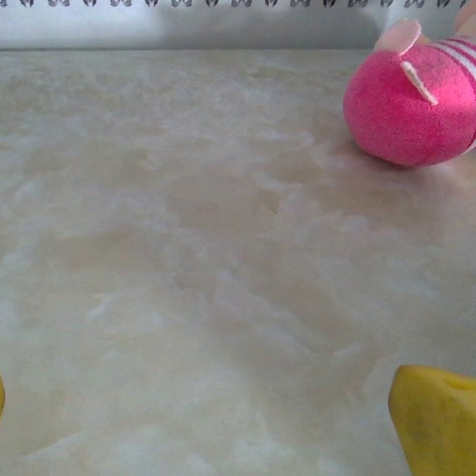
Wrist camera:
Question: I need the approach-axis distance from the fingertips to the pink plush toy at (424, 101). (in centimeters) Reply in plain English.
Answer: The remaining forward travel before the fingers are even with the pink plush toy at (424, 101) is 16.5 centimetres.

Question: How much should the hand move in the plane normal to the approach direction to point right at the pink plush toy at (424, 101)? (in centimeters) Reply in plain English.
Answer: Aligning the claw with the pink plush toy at (424, 101) in the tool frame takes 13.0 centimetres right and 4.7 centimetres up.

